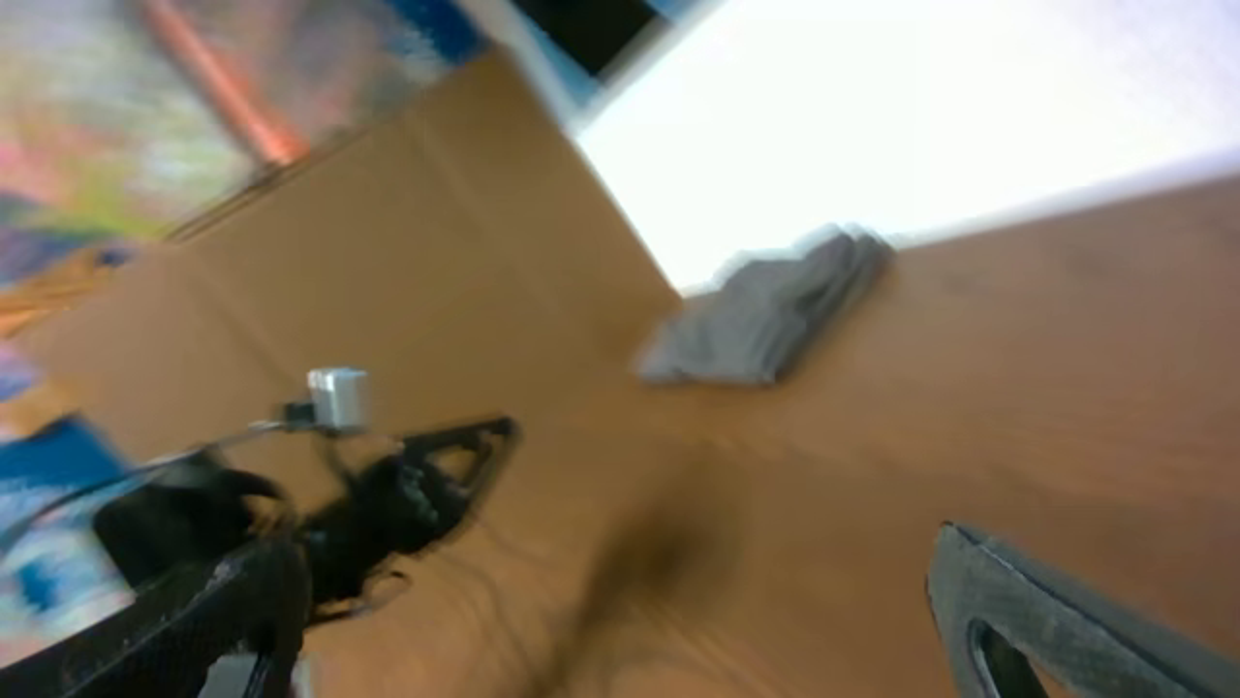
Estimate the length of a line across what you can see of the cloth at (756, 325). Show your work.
Physical size ≈ 27.7 cm
Edge pixels: (683, 381), (875, 236)
Apparent size = √((875 - 683)² + (381 - 236)²) = 241 px
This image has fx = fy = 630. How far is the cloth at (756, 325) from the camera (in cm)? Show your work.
Depth = focal length × physical size / apparent size = 630 × 27.7 / 241 = 72.4 cm
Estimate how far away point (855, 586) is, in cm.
36.4
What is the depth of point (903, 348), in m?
0.55
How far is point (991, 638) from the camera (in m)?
0.08
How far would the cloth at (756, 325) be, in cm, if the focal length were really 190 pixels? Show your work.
Depth = focal length × physical size / apparent size = 190 × 27.7 / 241 = 21.8 cm
